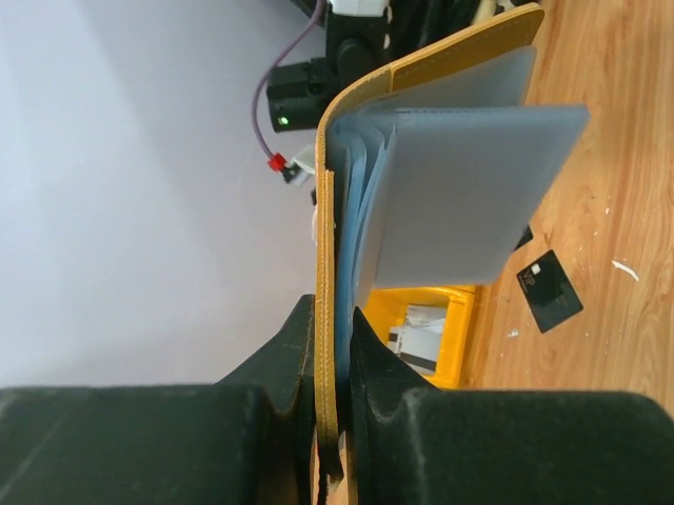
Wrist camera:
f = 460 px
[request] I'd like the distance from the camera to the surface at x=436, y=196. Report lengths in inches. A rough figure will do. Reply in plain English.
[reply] Estimated at 5 inches.
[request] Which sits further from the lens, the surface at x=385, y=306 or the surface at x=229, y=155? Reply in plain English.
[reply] The surface at x=229, y=155 is the farther one.
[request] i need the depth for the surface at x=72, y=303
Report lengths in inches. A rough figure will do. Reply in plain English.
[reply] Around 28 inches.
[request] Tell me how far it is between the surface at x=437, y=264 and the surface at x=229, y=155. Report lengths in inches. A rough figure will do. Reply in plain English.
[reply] Approximately 31 inches.
